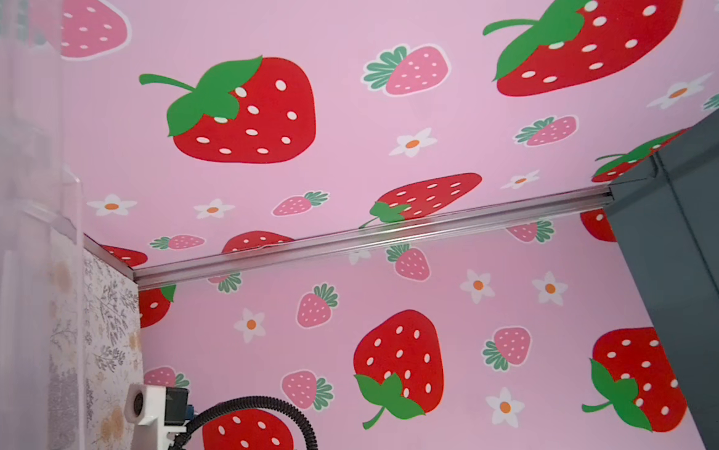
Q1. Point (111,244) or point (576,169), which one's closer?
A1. point (111,244)

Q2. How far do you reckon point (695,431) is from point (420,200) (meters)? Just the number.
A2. 0.589

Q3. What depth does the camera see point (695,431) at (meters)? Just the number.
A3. 0.814

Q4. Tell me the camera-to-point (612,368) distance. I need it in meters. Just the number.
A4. 0.835

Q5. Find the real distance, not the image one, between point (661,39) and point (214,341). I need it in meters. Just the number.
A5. 0.747

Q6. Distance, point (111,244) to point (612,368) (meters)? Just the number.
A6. 0.906

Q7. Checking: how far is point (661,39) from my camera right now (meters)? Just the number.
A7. 0.551

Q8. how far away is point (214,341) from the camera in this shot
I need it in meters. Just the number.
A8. 0.755

